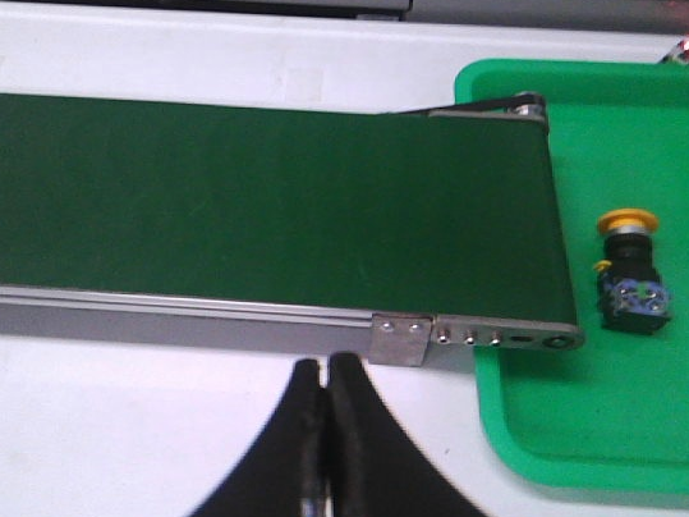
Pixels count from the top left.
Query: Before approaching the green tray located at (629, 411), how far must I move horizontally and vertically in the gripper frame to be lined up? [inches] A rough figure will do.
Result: Go 7 in to the right and 6 in down.
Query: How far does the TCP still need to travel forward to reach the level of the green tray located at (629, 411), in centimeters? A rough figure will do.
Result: It's 22 cm.
